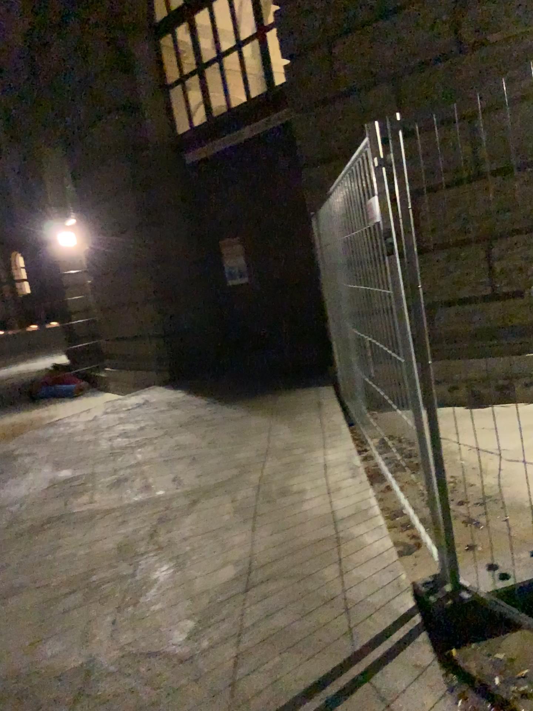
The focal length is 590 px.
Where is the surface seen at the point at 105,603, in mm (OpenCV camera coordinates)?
(-746, 1191, 2766)

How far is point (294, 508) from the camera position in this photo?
11.1 ft

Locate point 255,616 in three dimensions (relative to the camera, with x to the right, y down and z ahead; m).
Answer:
(-0.04, 1.11, 2.45)

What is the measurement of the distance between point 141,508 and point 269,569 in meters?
1.26

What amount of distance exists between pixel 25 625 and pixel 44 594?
0.24m

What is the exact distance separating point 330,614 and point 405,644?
1.11 ft

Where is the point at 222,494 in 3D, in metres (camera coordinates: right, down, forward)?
(-0.27, 0.93, 3.75)

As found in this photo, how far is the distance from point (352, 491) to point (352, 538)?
0.56 meters

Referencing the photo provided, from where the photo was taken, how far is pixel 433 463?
2.31 m

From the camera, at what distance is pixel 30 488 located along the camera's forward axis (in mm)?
4516

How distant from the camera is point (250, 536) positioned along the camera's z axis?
10.3ft

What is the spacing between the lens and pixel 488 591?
2199 mm

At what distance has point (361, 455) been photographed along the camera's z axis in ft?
13.1

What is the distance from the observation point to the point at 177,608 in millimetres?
2617

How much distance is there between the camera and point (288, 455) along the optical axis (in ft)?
14.0

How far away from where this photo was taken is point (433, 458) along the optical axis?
90.7 inches
